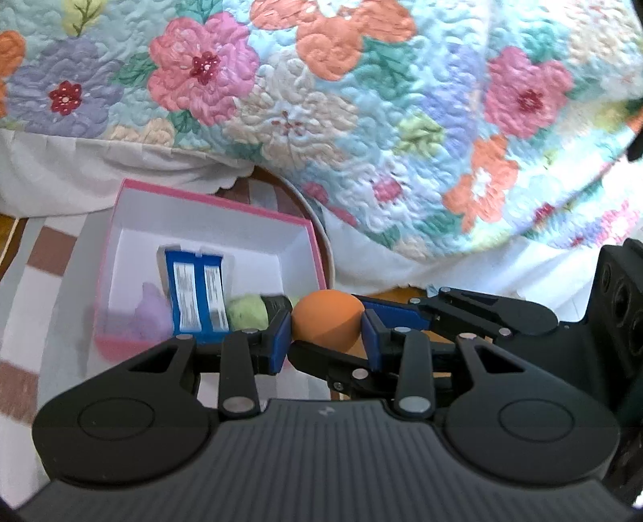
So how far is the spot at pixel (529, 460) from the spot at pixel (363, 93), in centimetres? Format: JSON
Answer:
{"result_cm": 31.6}
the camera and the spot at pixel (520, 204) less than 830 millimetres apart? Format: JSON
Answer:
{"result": true}
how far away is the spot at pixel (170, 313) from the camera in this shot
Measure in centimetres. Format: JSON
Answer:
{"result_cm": 31.6}
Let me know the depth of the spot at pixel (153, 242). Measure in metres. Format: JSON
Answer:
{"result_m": 0.382}
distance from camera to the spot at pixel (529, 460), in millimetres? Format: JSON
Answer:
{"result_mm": 36}
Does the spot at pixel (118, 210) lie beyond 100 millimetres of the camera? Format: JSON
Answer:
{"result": true}
